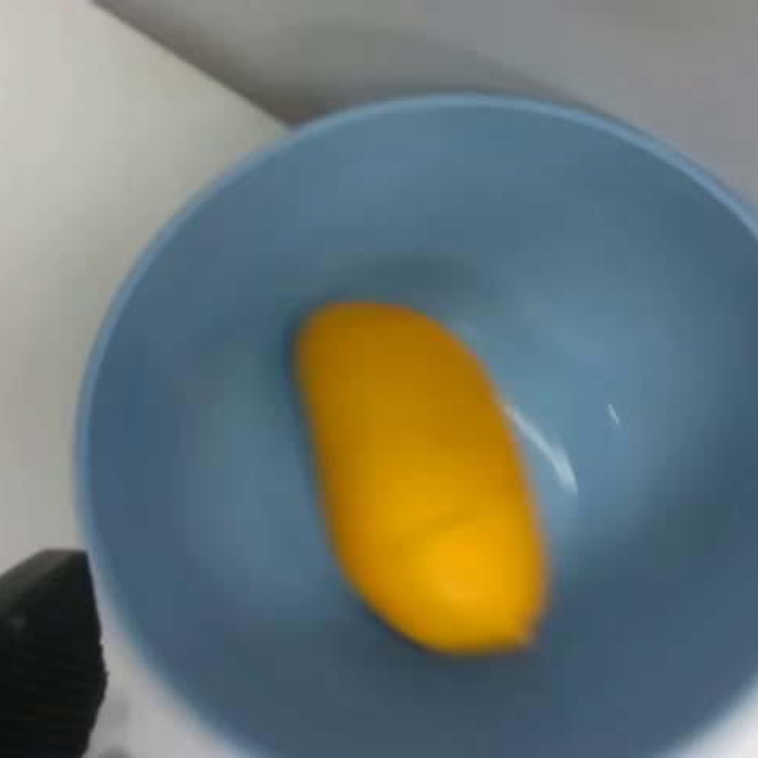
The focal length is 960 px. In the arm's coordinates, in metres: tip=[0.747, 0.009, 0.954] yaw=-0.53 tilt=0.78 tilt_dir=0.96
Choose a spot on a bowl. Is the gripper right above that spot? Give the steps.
Bowl: pixel (626, 303)
Spot straight below the gripper: (426, 697)
Error right in the picture ≈ 0.062 m
Error up in the picture ≈ 0.116 m
Picture right, in the arm's axes = (cos(yaw), sin(yaw)) = (cos(-0.53), sin(-0.53)) = (0.863, -0.506)
Picture up, in the arm's axes = (-sin(yaw), cos(yaw)) = (0.506, 0.863)
Move = error right × picture right + error up × picture up = 0.062 × (0.863, -0.506) + 0.116 × (0.506, 0.863) = (0.112, 0.069) m
Target = tip + move = (0.747, 0.009) + (0.112, 0.069) = (0.859, 0.078) m
Length of the move = √(0.112² + 0.069²) = 0.132 m
Lined up (within 0.02 m)? 0.132 ≥ 0.02, so no
